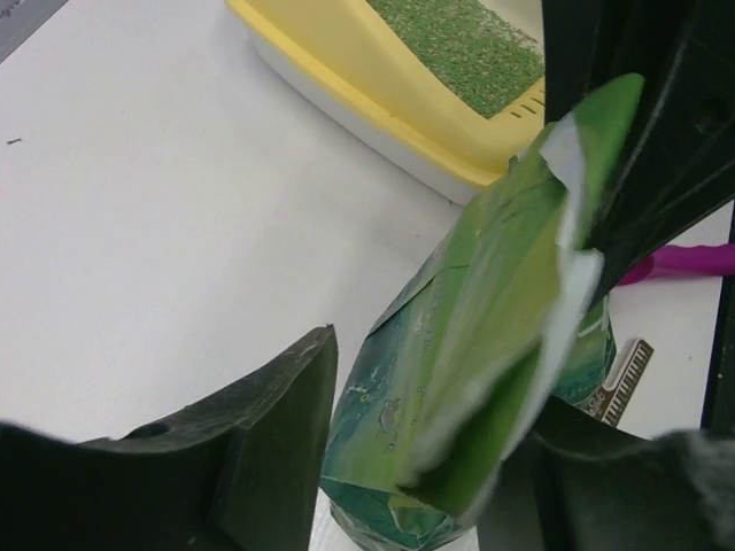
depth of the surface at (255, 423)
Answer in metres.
It's 0.083 m away.

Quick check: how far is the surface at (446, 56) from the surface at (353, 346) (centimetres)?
Approximately 31.2 cm.

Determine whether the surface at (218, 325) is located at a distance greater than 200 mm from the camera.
yep

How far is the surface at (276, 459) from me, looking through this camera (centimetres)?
Looks like 9.5 cm.

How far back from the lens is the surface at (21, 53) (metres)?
Estimated at 0.511 m.

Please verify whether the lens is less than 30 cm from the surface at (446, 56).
nope

